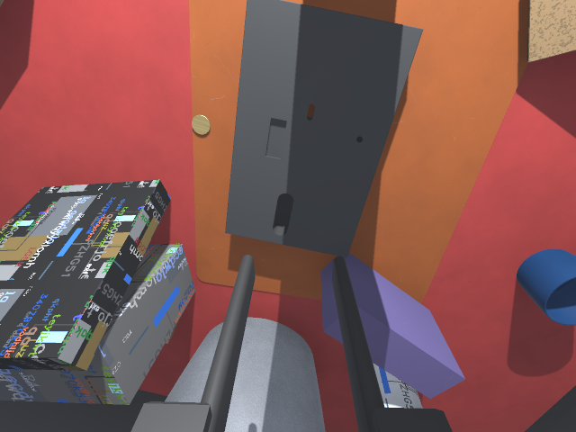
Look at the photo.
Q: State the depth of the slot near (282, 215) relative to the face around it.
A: 0.023 meters.
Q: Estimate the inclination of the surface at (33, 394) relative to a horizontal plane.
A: 0°.
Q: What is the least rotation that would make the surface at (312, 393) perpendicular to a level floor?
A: 9°.
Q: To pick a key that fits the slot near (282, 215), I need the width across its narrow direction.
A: 0.016 meters.
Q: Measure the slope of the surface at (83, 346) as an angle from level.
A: 90°.
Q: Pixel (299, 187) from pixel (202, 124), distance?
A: 0.117 meters.
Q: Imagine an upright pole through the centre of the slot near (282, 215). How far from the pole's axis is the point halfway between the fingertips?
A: 0.050 meters.
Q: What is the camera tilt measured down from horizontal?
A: 64°.
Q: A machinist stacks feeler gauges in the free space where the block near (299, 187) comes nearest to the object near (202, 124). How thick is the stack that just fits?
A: 0.032 meters.
